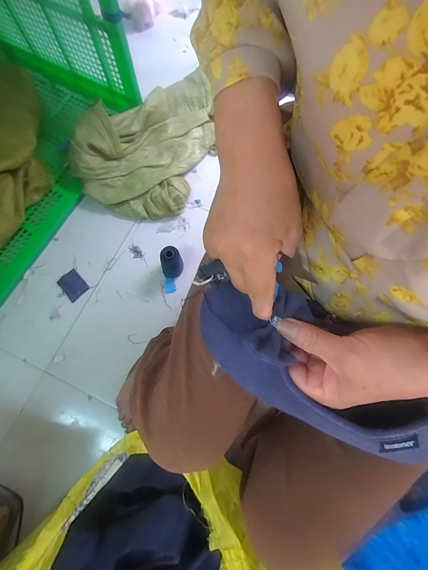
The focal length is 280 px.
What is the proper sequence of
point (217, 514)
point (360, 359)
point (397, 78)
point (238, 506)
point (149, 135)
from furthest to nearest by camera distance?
point (149, 135), point (238, 506), point (217, 514), point (360, 359), point (397, 78)

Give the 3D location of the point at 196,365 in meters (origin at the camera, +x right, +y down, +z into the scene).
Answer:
(-0.018, 0.085, 0.298)

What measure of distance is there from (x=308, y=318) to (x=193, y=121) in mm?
891

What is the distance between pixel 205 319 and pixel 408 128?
7.79 inches

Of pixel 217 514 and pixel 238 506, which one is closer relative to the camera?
pixel 217 514

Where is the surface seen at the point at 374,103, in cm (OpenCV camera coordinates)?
(8.4, -9.5, 14.8)

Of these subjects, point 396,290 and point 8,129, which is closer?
point 396,290

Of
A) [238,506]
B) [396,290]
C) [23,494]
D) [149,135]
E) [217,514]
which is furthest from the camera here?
[149,135]

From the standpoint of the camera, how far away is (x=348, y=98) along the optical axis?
0.500 ft

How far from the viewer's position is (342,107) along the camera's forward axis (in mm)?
156

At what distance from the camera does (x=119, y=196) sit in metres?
0.835

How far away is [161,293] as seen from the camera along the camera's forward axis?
80.0cm

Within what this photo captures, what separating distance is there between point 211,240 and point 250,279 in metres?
0.041

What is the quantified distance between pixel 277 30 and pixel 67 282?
76.8cm

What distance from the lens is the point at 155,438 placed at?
0.935 ft

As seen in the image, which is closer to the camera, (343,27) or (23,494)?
(343,27)

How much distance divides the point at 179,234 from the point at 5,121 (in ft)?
2.010

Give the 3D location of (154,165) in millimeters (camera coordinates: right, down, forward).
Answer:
(-183, -365, 862)

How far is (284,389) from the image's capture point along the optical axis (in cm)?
25.3

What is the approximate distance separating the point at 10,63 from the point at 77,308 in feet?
2.708

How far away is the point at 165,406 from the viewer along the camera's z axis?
29.3cm

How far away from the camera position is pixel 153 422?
0.972 feet

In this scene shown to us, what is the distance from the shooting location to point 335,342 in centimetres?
22.5
